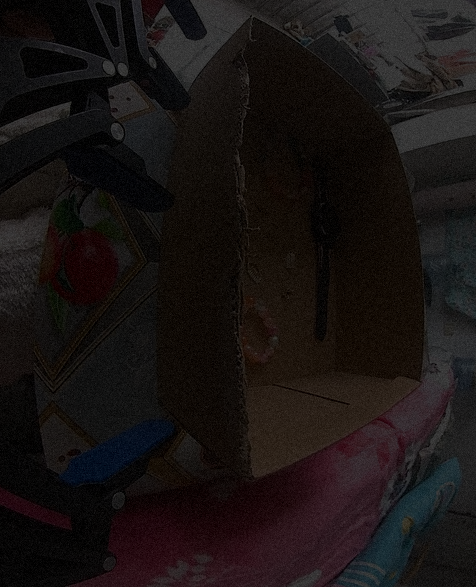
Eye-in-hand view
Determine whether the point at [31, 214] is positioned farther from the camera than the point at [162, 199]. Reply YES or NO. YES
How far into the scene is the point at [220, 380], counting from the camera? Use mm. around 97 mm
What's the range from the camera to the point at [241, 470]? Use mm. around 83 mm
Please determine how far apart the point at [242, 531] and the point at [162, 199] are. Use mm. around 292 mm
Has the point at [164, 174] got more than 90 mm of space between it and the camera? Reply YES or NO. YES
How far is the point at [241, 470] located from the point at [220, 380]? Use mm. around 38 mm
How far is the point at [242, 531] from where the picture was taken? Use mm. around 179 mm
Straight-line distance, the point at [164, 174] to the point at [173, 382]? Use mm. around 163 mm
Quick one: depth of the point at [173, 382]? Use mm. around 147 mm
